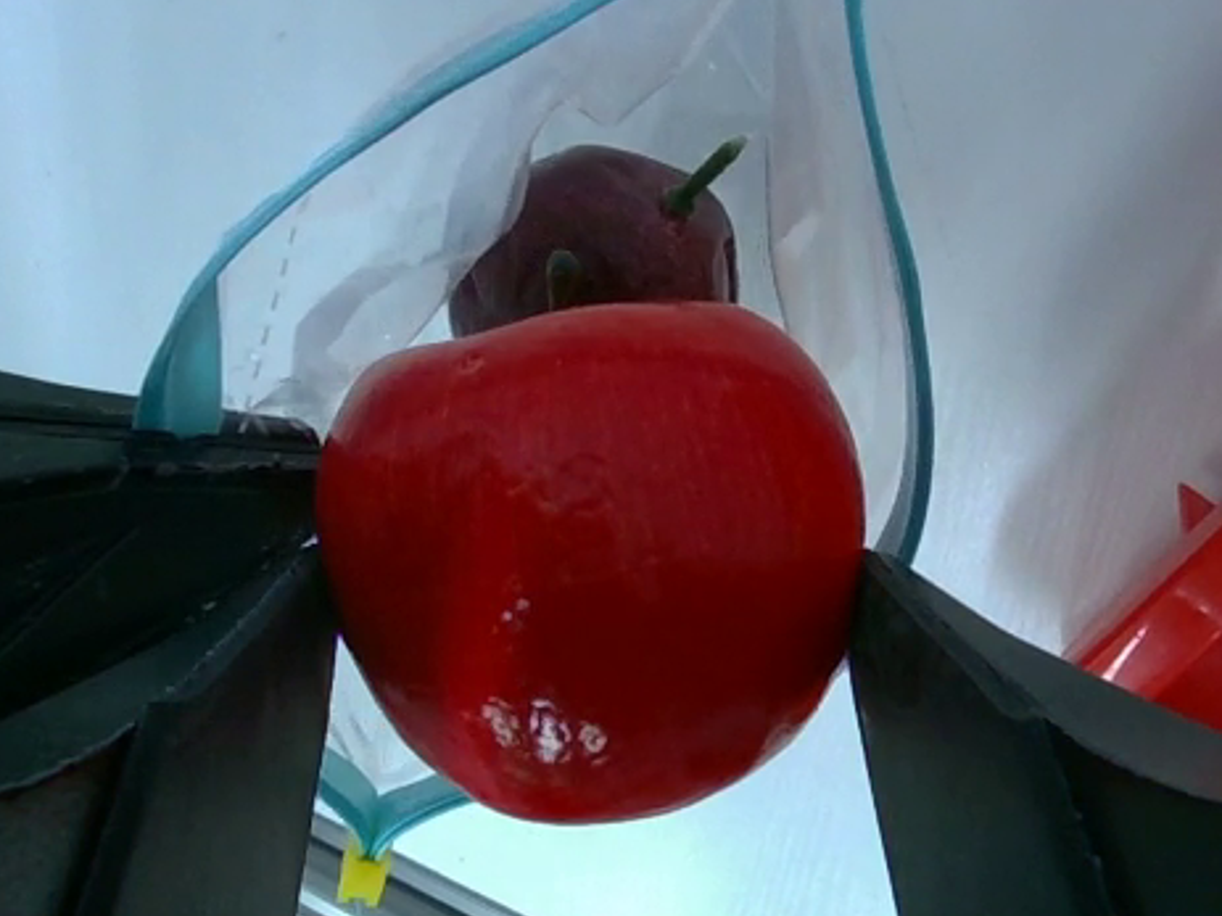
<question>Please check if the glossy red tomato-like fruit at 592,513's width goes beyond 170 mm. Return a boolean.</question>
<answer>False</answer>
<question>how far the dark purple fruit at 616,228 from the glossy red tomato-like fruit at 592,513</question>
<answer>78 mm</answer>
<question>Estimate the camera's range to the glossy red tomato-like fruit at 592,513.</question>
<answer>119 mm</answer>
